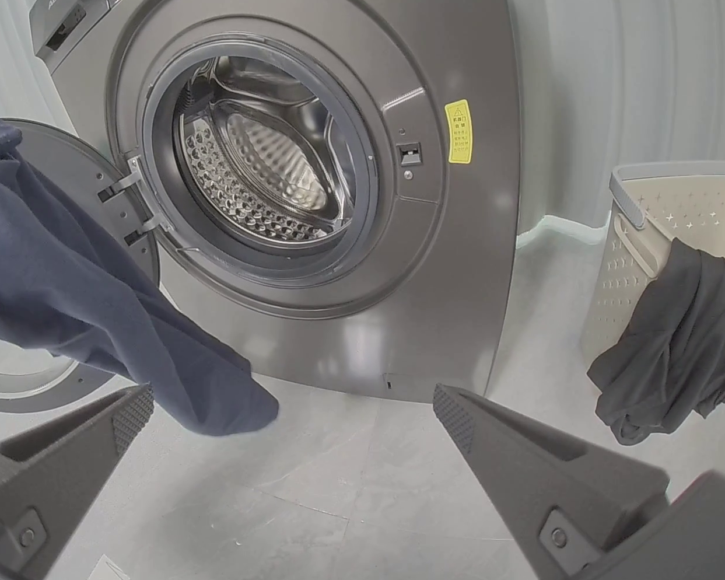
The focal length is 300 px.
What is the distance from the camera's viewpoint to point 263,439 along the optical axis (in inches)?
22.19

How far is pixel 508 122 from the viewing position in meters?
0.227

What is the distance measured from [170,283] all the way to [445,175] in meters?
0.517

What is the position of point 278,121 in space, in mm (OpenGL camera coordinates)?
(-160, 342, -535)

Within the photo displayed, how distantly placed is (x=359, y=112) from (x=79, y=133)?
45.7 cm

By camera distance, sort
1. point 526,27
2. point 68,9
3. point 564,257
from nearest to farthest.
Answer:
point 68,9, point 526,27, point 564,257

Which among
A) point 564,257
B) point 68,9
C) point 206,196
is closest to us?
point 68,9

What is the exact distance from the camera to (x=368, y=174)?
0.942 ft

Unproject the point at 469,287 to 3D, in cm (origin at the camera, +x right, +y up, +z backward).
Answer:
(12.5, 0.0, -35.9)

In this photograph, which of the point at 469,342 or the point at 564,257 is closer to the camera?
the point at 469,342

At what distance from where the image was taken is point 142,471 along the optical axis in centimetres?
50.4

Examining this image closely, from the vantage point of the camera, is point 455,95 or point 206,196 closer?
point 455,95

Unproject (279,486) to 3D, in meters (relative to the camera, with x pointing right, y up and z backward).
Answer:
(-0.129, -0.359, -0.492)

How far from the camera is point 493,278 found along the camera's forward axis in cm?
34.2

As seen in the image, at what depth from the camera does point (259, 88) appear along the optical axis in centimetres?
48.9

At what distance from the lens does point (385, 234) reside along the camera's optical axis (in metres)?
0.339

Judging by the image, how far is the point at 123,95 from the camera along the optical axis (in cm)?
25.9

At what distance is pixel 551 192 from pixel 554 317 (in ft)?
1.250

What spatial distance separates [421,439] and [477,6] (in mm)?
595

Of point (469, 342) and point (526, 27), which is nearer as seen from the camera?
point (469, 342)

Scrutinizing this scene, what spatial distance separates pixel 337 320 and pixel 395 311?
0.299 ft

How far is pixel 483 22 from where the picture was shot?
0.572 ft

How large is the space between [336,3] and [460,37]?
10.4 centimetres
